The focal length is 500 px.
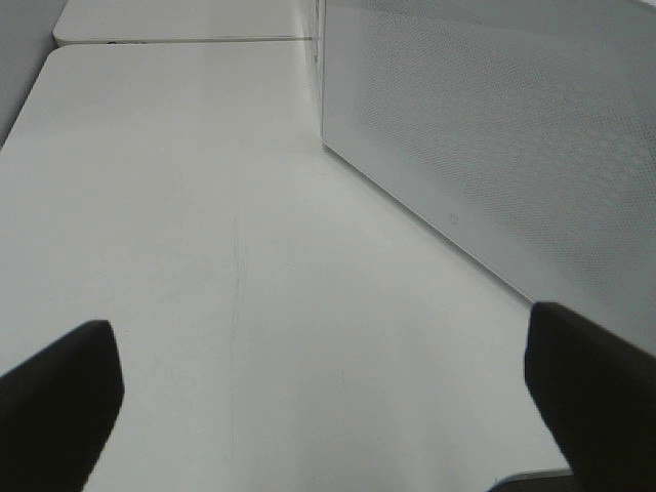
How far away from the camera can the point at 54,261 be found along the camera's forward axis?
0.448 metres

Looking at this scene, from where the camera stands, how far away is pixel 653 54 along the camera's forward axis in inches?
10.33

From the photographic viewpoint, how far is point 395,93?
42.9cm

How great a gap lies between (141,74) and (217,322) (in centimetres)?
39.3

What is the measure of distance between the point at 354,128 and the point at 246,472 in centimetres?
31.5

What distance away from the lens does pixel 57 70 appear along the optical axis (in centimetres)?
65.5

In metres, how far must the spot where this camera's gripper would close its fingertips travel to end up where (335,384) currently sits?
0.268

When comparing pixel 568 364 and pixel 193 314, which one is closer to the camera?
pixel 568 364

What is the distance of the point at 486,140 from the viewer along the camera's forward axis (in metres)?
0.376

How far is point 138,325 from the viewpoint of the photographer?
1.333 feet

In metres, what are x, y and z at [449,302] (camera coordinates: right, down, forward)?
(0.103, 0.066, 0.424)

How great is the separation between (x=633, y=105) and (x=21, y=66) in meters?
0.652

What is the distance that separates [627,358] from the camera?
91 mm

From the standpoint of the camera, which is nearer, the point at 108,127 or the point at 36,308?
the point at 36,308

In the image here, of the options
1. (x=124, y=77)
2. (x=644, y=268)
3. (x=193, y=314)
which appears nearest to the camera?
(x=644, y=268)

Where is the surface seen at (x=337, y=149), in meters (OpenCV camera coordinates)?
(0.012, -0.079, 0.538)

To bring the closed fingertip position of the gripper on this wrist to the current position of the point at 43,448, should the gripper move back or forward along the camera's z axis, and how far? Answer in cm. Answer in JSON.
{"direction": "back", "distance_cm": 3.0}

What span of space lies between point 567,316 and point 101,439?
0.104 metres

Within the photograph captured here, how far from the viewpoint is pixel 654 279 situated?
1.044 ft

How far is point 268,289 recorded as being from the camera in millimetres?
430

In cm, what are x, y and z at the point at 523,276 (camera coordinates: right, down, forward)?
(16.0, 4.3, 41.3)

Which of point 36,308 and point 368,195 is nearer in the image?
point 36,308

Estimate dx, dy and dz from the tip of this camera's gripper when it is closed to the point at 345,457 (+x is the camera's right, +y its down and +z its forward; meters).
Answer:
(0.013, 0.125, 0.219)

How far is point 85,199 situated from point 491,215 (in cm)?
38.1

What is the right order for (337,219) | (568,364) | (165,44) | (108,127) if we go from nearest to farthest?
(568,364)
(337,219)
(108,127)
(165,44)

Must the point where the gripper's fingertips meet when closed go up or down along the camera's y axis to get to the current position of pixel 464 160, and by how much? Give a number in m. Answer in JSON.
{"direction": "up", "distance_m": 0.082}

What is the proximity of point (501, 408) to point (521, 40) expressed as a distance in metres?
0.250
